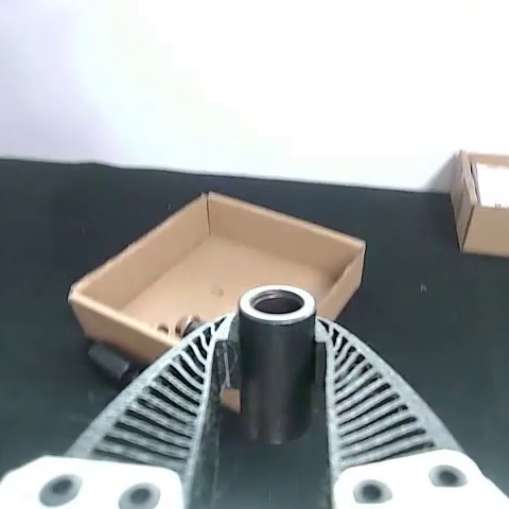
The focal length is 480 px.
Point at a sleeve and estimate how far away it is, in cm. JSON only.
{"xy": [276, 371], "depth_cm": 11.8}
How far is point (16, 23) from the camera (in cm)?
51.3
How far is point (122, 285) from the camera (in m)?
0.384
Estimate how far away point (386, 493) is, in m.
0.074
